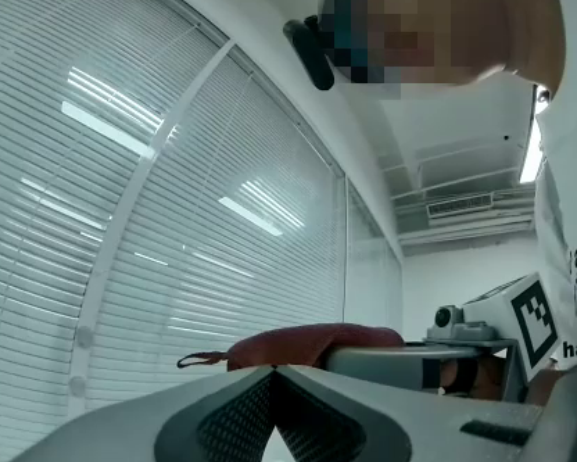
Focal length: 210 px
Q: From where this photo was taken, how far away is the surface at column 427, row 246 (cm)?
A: around 266 cm
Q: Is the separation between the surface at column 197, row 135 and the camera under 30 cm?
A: no
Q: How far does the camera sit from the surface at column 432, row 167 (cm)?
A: around 220 cm
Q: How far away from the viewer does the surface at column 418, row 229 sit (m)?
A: around 2.62 m
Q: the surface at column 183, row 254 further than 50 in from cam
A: no
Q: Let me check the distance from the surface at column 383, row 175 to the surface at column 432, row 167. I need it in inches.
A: around 23 in
